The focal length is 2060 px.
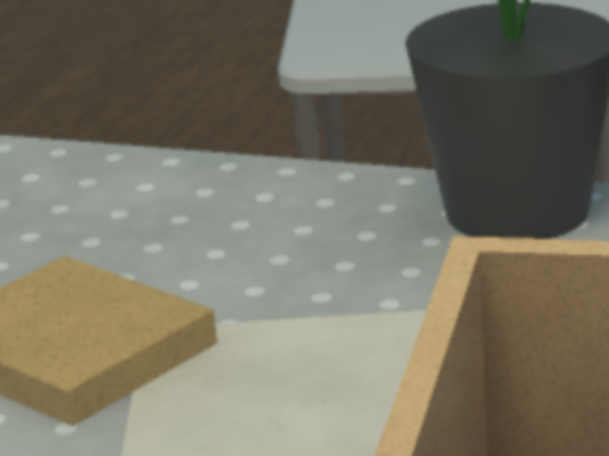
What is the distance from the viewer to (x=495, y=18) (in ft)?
3.860

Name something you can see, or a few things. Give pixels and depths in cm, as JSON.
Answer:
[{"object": "box", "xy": [68, 338], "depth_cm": 104.7}]

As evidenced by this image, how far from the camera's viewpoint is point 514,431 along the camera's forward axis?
0.797m

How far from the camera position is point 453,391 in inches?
28.23

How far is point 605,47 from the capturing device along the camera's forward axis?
112.2 centimetres
